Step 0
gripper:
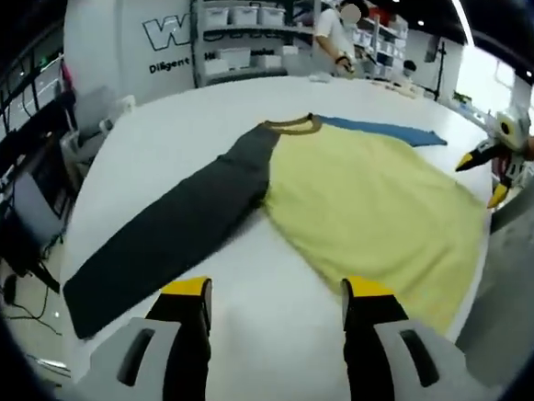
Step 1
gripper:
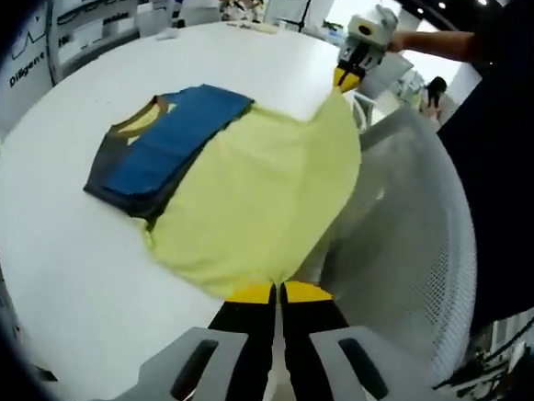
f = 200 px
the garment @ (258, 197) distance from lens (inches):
10
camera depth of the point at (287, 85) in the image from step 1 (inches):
19
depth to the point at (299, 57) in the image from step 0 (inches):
74
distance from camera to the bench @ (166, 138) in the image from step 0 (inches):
15
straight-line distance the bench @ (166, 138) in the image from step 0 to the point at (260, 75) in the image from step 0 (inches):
98
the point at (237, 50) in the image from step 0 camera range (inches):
70
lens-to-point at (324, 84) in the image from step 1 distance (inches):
22
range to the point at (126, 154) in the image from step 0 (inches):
14
